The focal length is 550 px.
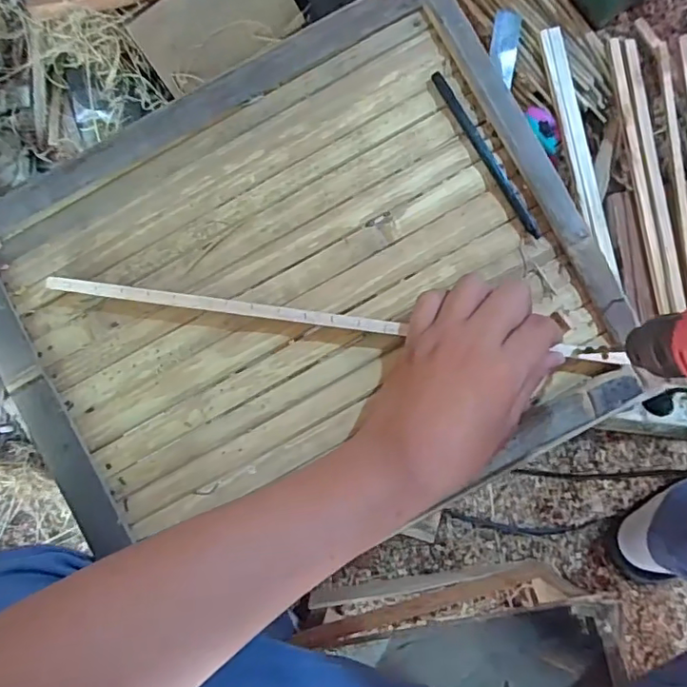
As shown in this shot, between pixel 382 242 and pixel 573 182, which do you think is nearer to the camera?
pixel 382 242

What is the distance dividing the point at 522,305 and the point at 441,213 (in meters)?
0.10

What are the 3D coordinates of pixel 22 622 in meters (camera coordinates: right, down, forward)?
(-0.142, 0.123, 0.236)

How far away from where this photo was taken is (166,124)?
1.250ft

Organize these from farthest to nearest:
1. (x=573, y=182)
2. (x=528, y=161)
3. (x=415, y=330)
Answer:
(x=573, y=182) > (x=528, y=161) > (x=415, y=330)

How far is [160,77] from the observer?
721 millimetres

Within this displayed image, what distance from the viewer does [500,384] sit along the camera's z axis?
1.043 ft

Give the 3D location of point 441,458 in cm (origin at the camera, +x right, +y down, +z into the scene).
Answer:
(5.6, 6.6, 32.2)

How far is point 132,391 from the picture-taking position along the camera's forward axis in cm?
37.8

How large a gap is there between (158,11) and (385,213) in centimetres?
48.8

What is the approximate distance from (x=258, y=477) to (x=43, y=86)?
68.6 centimetres

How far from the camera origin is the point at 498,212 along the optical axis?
39.8cm

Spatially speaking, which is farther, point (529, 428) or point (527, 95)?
point (527, 95)

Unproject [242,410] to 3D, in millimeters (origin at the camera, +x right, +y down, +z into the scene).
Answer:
(-70, 46, 375)

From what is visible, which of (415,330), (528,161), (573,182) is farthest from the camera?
(573,182)

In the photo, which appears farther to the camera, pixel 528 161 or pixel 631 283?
pixel 631 283

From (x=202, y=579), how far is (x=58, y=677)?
0.239 ft

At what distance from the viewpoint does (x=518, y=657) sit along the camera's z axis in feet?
1.77

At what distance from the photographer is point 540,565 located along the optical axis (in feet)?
2.37

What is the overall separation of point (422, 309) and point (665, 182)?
0.55 meters

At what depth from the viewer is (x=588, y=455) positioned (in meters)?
0.76

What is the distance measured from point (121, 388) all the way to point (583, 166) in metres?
0.64

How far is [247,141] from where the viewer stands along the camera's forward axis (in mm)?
395
